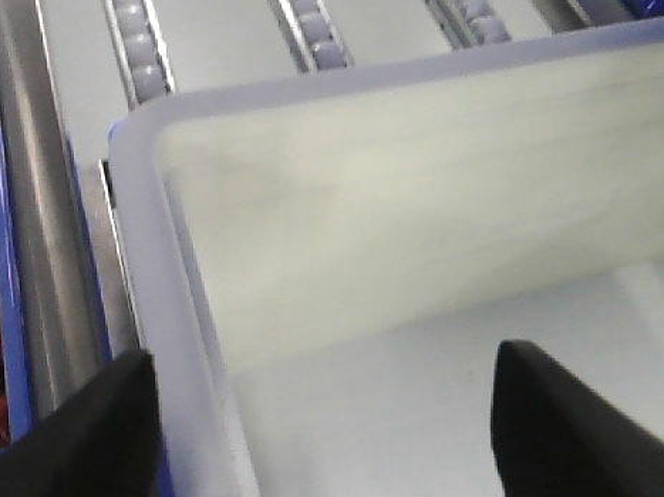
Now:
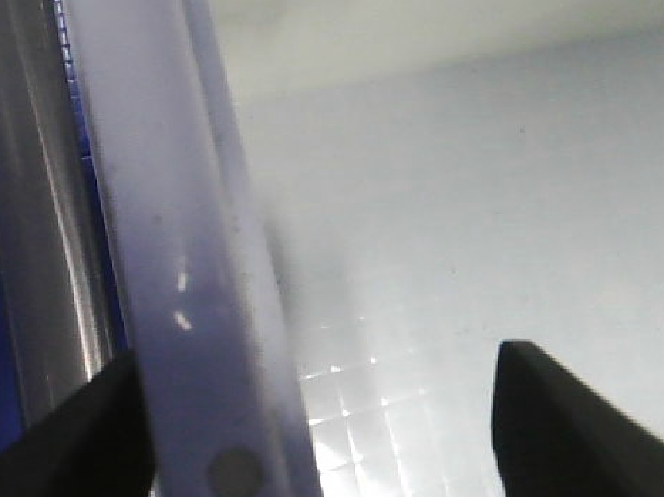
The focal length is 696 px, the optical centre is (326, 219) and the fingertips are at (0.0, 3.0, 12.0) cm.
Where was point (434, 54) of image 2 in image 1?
[383, 320]
